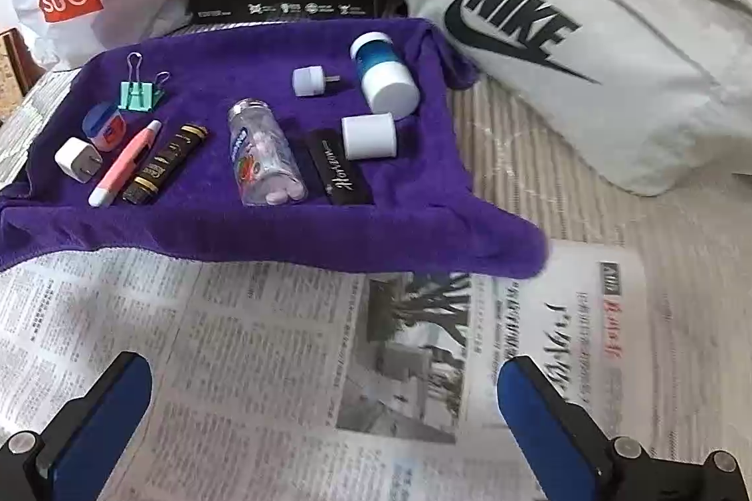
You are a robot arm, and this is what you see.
**Which way, leftward or rightward in the camera's view, must the white-and-blue bottle at (382, 74) be slid to knock into the dark tube?**
Leftward

**Would a robot that believes the white cap at (369, 136) is further left than the teal binder clip in this view be mistaken?**
Yes

**Trimming the picture strip by strip from its top, does the dark tube survive longer than the teal binder clip?**
Yes

**Would nudging the camera rightward bring the teal binder clip closer to the middle of the view?**
No

**Assuming the lens faces south, is the dark tube west or east of the white-and-blue bottle at (382, 74)?**
East

**Which of the dark tube or the white-and-blue bottle at (382, 74) sits with a smaller gap to the image's upper border?**
The white-and-blue bottle

